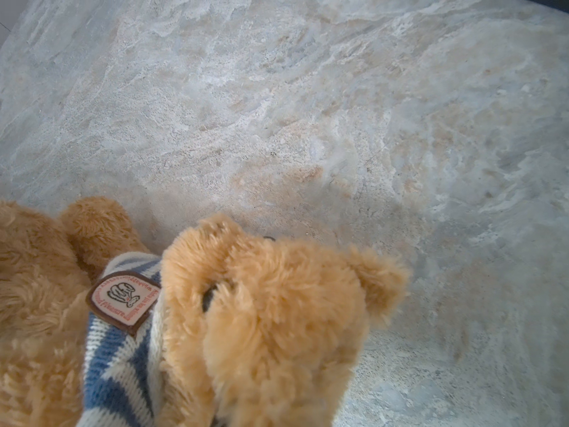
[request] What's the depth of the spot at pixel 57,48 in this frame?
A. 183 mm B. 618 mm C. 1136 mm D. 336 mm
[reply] D
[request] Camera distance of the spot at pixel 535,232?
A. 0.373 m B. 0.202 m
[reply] B
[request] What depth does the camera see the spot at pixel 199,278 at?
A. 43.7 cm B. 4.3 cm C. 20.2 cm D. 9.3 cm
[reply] D
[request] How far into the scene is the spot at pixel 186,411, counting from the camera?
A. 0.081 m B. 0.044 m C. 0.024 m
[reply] A
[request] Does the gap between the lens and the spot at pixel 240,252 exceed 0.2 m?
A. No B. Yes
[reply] A
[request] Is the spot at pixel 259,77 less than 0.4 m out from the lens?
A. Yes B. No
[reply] A
